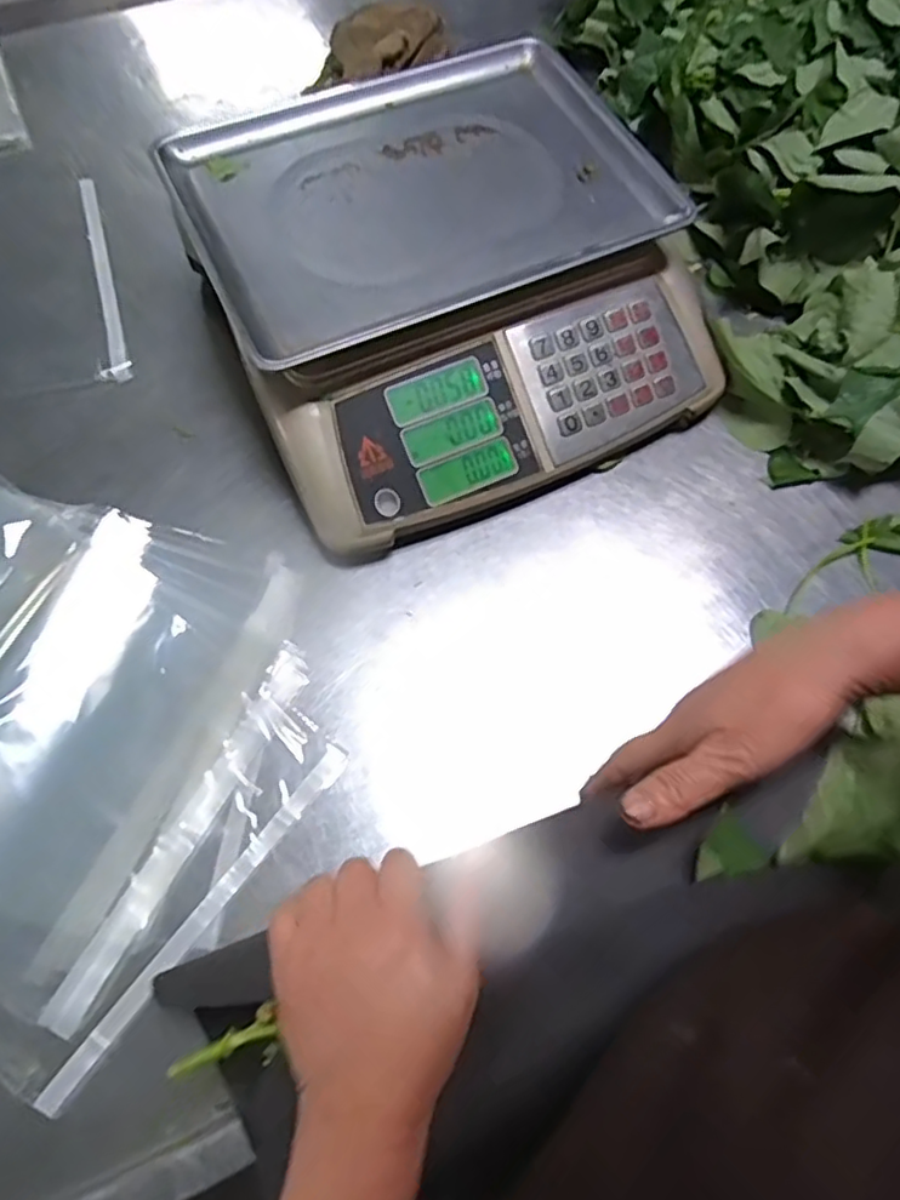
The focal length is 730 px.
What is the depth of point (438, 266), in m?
0.487
